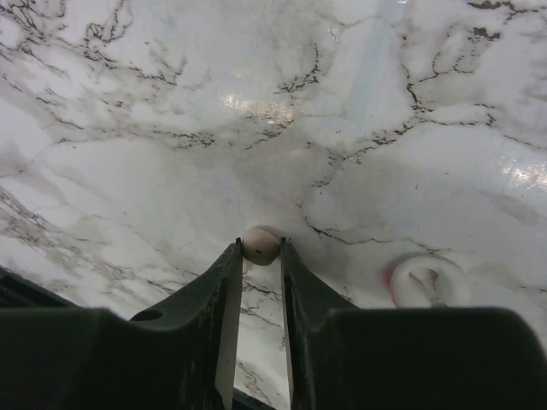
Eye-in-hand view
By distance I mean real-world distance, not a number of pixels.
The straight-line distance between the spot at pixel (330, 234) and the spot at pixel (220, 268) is 2.0 inches.
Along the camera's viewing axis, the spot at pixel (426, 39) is 3.8 inches out.
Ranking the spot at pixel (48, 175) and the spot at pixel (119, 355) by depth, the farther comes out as the spot at pixel (48, 175).
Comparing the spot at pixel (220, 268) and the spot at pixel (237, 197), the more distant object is the spot at pixel (237, 197).
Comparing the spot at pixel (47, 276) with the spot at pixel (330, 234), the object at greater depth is the spot at pixel (47, 276).
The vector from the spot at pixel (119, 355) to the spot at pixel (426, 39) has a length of 4.2 inches.
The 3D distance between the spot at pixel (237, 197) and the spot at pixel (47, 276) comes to 7.9 inches.
